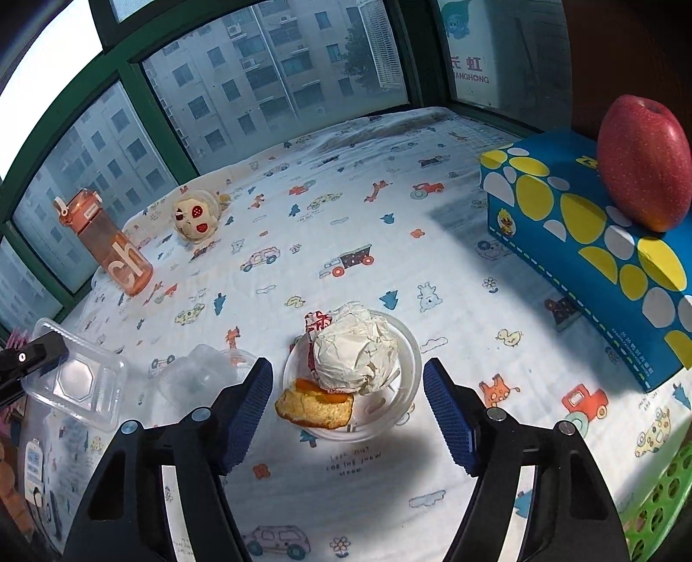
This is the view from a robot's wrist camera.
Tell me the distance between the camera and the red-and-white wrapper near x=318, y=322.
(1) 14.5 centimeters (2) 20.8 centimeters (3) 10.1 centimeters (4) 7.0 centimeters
1
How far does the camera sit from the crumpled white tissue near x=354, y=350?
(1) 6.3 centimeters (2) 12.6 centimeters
2
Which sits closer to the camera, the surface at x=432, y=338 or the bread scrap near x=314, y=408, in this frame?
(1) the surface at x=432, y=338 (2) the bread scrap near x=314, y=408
2
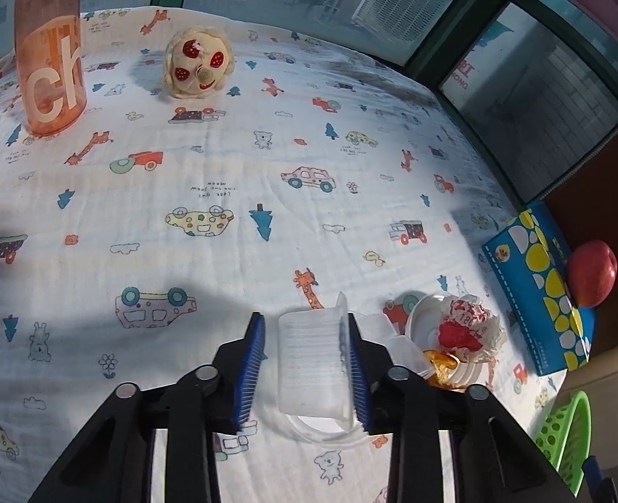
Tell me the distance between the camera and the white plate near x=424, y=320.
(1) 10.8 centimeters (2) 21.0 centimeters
2
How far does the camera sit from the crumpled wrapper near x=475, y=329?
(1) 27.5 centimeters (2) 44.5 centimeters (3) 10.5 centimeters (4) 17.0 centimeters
4
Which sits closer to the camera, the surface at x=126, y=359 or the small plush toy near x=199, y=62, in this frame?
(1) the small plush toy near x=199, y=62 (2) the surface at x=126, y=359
2
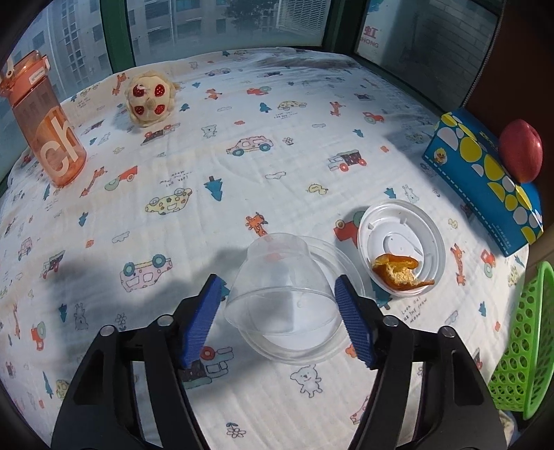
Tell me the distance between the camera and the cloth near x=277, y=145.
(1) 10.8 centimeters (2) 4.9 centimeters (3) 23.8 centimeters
3
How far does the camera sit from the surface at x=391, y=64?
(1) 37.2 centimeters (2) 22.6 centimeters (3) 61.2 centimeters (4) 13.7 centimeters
3
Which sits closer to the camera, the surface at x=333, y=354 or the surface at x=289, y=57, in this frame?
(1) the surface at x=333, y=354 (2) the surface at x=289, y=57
1
